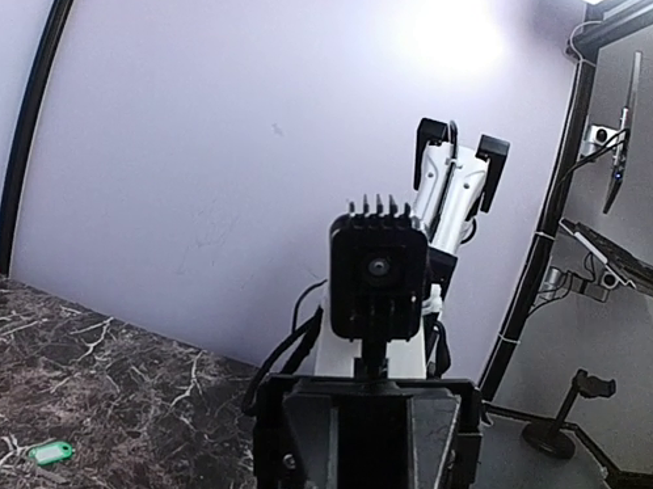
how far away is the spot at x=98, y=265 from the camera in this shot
It's about 79.0 cm away.

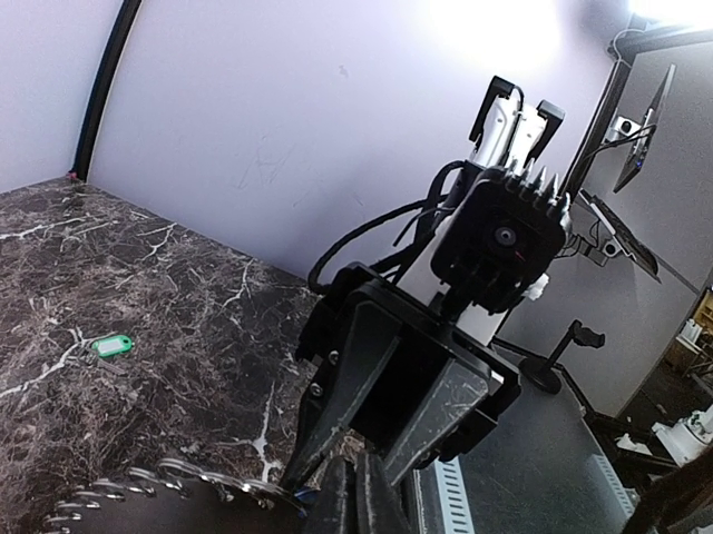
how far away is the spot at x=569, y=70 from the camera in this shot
It's about 61.4 cm away.

